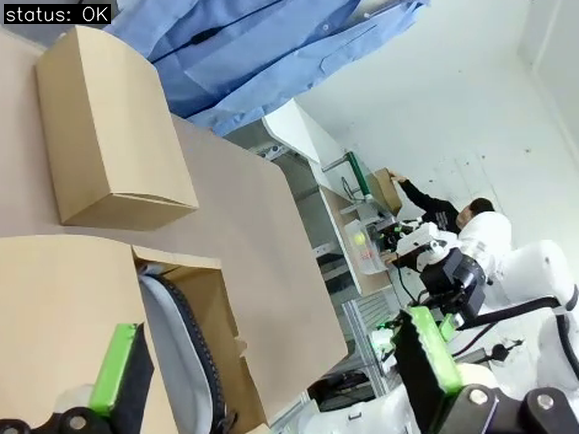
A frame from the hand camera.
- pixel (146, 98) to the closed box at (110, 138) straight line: 13 cm
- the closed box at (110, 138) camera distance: 47 cm
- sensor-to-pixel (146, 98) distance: 58 cm
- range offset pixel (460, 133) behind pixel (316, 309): 244 cm
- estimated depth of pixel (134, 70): 57 cm
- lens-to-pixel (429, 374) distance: 11 cm
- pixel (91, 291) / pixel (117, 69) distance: 32 cm
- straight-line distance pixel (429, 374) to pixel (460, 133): 380 cm
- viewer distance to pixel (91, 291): 36 cm
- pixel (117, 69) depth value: 53 cm
